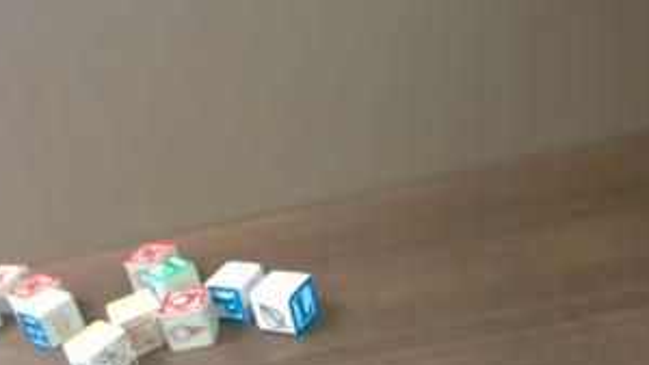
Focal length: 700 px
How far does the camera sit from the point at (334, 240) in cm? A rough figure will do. 56 cm
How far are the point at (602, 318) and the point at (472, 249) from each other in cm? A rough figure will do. 12 cm
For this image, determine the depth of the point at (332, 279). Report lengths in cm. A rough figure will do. 51 cm
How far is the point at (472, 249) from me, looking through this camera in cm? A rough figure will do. 50 cm
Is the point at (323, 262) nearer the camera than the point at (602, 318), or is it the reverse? The point at (602, 318)
